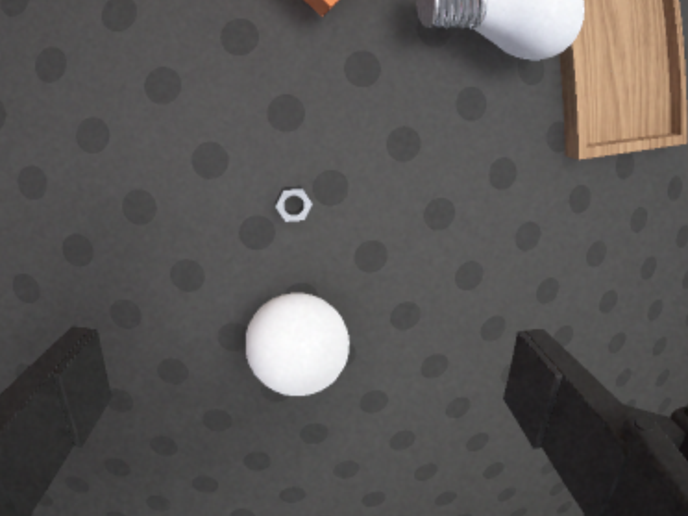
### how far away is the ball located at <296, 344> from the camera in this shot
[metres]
0.209 m

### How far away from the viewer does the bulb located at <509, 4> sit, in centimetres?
17.7 cm

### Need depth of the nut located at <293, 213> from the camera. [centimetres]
23.4 cm

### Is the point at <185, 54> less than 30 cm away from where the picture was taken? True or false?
True

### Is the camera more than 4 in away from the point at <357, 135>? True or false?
True

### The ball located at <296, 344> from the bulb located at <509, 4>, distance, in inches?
7.2 in

